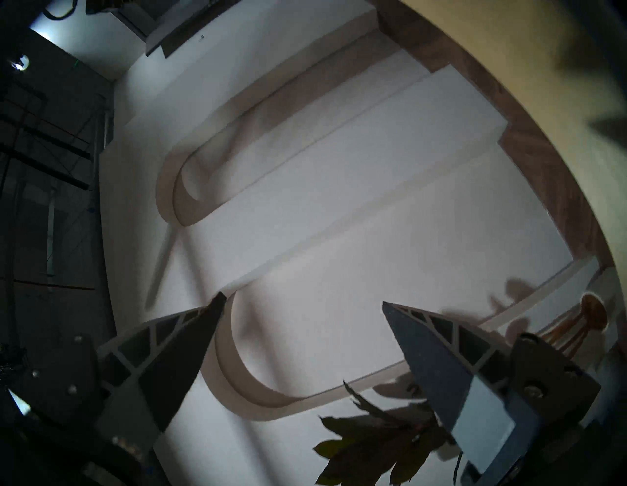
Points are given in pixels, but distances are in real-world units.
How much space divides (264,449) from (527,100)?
65.06 inches

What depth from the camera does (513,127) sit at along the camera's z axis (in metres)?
1.005

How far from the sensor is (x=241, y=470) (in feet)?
3.754

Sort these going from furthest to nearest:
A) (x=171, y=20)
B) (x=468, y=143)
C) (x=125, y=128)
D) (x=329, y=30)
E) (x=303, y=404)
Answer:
1. (x=171, y=20)
2. (x=125, y=128)
3. (x=329, y=30)
4. (x=303, y=404)
5. (x=468, y=143)

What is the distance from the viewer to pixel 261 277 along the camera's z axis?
5.097 feet

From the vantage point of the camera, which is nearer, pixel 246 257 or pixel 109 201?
pixel 246 257

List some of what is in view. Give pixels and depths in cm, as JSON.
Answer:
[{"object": "wall", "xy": [304, 300], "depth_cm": 143.3}]

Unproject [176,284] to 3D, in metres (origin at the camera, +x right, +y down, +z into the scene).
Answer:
(-0.888, 0.294, 1.548)

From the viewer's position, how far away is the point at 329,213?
1.279m

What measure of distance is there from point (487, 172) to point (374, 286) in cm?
90.5

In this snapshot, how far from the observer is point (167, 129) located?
6.240 ft

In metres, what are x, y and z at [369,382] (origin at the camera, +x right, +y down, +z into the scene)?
(0.304, 0.700, 1.118)

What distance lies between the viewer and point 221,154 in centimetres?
187.9

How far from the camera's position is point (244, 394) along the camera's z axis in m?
1.443

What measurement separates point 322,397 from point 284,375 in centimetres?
29.1

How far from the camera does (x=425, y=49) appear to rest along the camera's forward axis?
1.298m

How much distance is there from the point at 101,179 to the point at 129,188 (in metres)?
0.650
